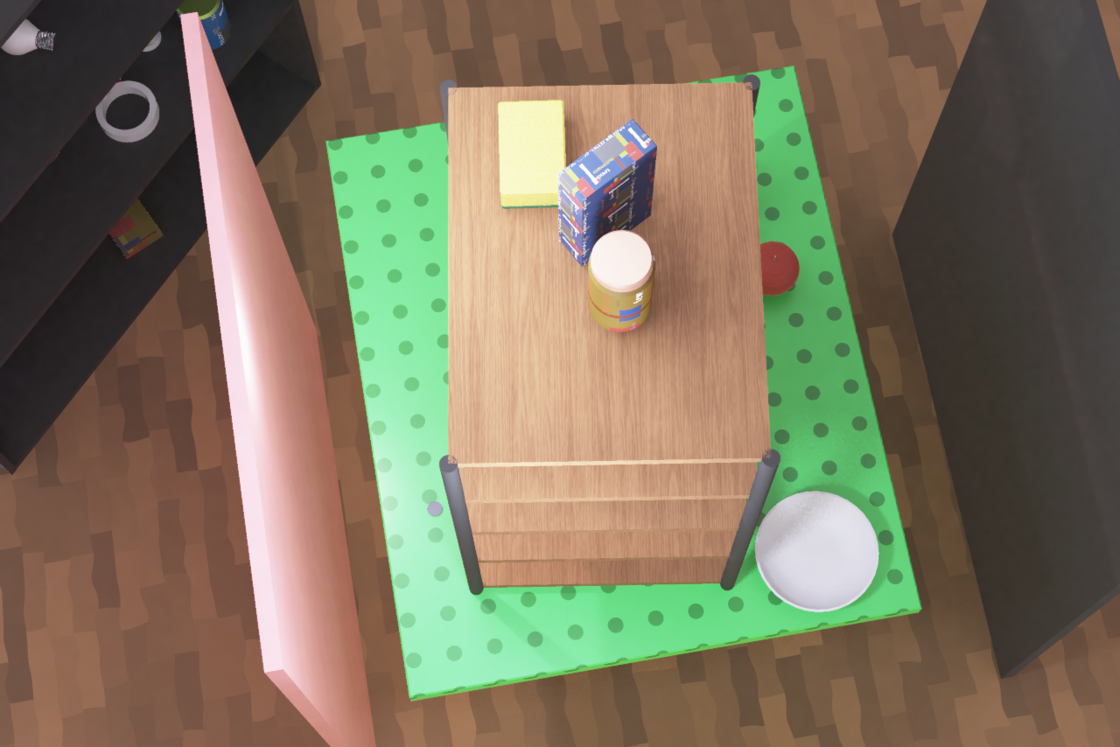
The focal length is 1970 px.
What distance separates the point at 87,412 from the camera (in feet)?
11.035

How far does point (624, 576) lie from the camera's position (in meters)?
2.487

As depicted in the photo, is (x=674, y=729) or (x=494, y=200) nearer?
(x=494, y=200)

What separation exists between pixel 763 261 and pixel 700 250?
22.46 inches

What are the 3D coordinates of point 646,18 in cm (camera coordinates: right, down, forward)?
(15.7, -64.7, 359.1)

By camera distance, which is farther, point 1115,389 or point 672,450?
point 1115,389

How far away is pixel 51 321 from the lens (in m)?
3.402

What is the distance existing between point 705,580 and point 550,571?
196mm

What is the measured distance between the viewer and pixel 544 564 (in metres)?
2.492

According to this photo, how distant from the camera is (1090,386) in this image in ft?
8.183

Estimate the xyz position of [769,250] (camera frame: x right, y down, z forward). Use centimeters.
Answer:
(27.4, -16.0, 256.9)

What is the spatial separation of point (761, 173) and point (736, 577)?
580 mm

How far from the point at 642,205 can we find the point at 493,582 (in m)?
0.691

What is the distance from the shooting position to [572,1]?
360.3cm

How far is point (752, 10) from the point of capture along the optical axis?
11.794 feet

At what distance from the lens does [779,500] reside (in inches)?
99.64

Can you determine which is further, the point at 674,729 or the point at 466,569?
the point at 674,729
